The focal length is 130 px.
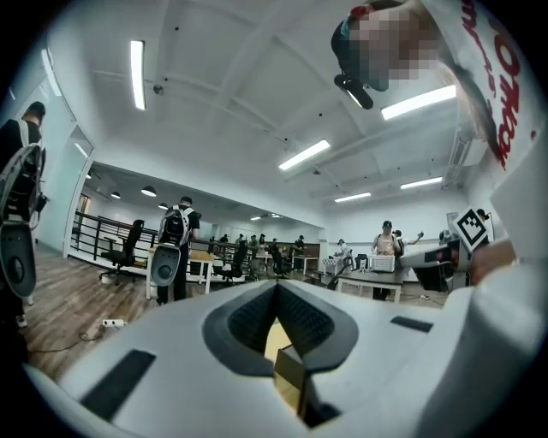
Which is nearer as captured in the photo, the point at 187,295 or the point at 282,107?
the point at 187,295

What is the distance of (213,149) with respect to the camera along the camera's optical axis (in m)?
2.987

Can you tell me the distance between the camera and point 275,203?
4.037 metres

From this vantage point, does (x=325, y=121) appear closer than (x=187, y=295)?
No

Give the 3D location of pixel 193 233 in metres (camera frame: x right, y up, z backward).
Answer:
(-1.024, -0.199, -1.490)

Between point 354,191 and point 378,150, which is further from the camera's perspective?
point 354,191

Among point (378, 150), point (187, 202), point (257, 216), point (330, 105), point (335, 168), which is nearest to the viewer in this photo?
point (187, 202)

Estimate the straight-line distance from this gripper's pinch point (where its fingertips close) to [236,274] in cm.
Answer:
268.0

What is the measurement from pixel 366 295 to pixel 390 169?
349.3 cm

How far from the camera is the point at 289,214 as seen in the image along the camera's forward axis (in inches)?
171.75

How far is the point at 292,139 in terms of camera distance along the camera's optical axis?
2807mm

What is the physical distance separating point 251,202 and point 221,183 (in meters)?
0.939

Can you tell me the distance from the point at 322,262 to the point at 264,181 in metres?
3.934

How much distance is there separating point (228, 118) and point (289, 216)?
10.904ft

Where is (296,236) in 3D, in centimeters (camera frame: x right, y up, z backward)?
(107.4, -87.4, -612.5)

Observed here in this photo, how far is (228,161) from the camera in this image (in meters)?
3.227

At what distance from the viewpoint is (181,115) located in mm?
2092

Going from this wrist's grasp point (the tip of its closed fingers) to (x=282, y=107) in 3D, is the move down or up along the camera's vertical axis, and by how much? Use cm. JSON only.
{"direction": "up", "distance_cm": 227.9}

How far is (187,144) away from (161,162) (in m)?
0.793

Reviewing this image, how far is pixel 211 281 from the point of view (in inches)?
99.98

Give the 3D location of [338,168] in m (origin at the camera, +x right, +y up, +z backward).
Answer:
(1.918, 1.482, -3.495)

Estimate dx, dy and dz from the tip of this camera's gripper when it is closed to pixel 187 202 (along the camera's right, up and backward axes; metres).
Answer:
(-1.260, 0.286, -1.538)

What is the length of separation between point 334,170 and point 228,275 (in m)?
3.964

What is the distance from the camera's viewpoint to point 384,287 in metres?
1.004

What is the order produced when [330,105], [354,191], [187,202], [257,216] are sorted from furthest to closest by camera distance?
[257,216]
[354,191]
[330,105]
[187,202]

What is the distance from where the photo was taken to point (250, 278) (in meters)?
2.807

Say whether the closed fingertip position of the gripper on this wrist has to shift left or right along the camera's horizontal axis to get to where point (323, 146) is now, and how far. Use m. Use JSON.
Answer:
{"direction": "right", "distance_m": 0.820}
